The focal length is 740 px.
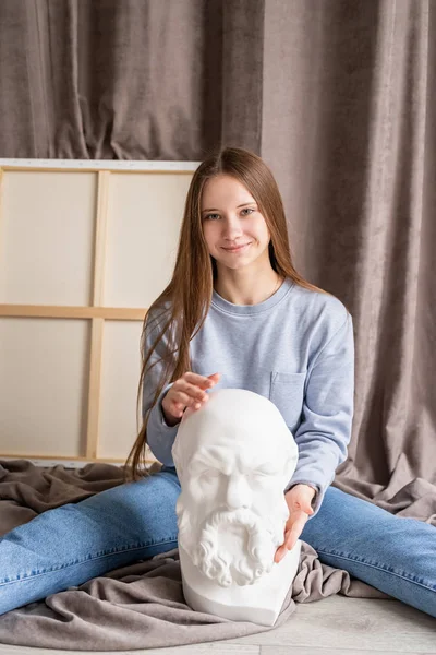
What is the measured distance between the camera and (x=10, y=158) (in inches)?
107

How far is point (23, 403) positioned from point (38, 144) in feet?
3.13

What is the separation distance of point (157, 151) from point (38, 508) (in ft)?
4.49

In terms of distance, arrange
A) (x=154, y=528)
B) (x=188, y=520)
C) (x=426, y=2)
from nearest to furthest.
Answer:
1. (x=188, y=520)
2. (x=154, y=528)
3. (x=426, y=2)

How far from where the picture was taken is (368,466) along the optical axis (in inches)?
100

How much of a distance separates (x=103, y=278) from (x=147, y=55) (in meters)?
0.81

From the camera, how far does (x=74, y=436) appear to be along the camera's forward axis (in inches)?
104

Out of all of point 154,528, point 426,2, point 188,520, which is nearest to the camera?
point 188,520

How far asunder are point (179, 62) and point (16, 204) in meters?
0.78

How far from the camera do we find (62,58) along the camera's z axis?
8.86 ft

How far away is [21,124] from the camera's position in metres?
2.74

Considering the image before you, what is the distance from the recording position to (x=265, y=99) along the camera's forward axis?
8.36 feet

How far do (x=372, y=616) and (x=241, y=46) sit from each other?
1919 millimetres

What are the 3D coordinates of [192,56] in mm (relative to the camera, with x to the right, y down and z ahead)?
(-92, -977, 2670)

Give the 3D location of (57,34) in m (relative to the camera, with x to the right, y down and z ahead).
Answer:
(-0.59, -1.07, 2.70)

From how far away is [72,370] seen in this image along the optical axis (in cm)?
265

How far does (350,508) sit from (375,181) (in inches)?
48.0

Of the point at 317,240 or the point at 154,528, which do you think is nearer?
the point at 154,528

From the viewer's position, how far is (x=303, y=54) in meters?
2.58

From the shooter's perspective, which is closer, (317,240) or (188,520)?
(188,520)

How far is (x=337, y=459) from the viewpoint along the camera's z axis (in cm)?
165

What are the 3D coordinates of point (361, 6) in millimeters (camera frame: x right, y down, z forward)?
(485, -1087, 2506)

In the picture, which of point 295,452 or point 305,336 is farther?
point 305,336
